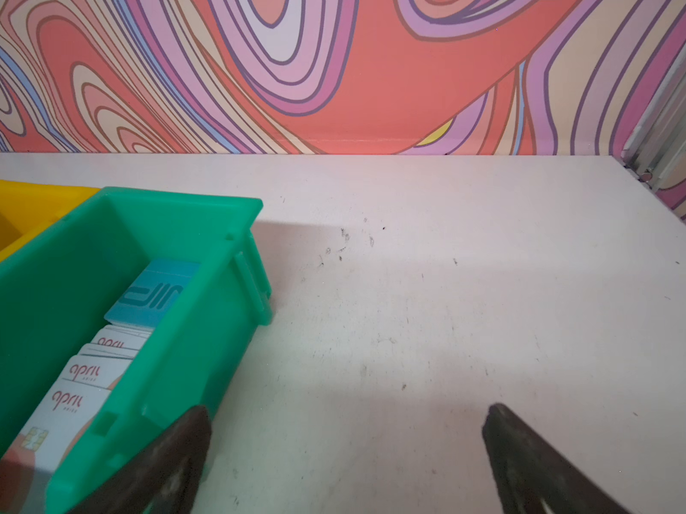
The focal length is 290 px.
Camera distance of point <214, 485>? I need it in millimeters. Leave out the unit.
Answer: 147
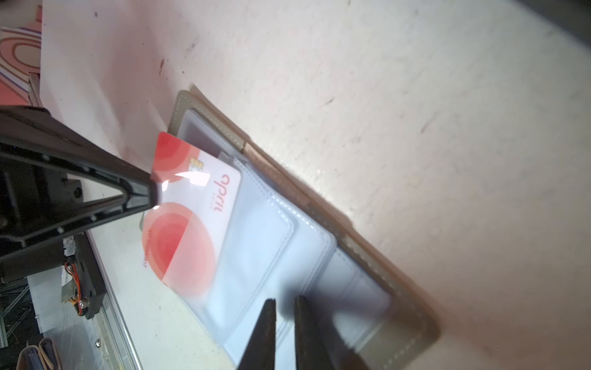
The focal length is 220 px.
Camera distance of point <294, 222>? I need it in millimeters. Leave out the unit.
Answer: 91
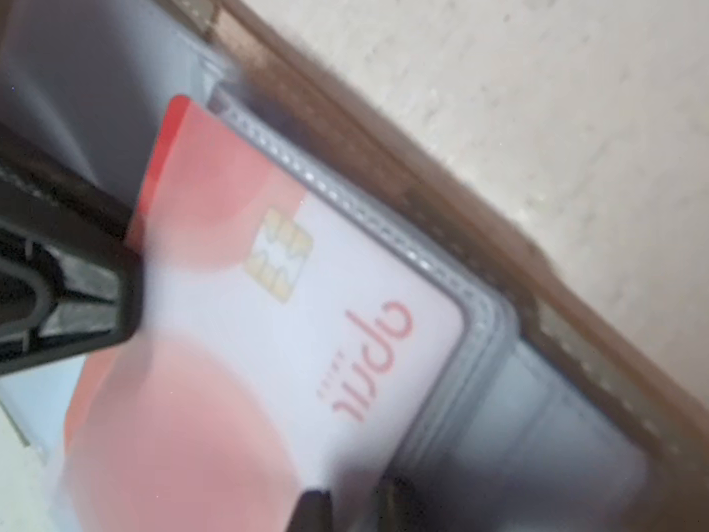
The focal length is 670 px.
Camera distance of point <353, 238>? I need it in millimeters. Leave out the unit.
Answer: 93
